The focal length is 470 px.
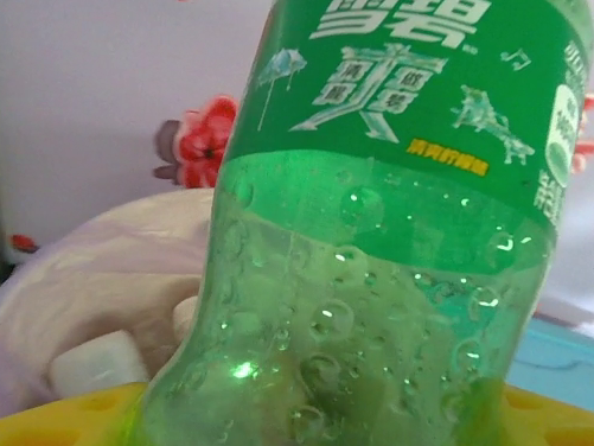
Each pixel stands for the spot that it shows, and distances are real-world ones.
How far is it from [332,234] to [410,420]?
1.16 inches

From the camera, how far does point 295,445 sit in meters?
0.07

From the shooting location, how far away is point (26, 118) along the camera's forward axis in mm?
403

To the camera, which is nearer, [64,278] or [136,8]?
[64,278]

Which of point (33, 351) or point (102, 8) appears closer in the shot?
point (33, 351)

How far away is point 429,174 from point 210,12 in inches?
12.17

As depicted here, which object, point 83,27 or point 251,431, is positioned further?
point 83,27

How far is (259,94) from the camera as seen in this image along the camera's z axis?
8.2 centimetres

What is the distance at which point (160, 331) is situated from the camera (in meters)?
0.40

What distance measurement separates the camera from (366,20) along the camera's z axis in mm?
75

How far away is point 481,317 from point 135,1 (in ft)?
1.11

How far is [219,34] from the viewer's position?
342mm

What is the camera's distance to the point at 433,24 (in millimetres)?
73

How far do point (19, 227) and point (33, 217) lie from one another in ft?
0.09

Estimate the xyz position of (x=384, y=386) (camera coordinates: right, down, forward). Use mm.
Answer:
(13, 24, 67)

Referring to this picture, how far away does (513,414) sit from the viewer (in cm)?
7.4

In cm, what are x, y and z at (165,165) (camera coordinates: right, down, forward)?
(-12.2, -5.3, 43.2)
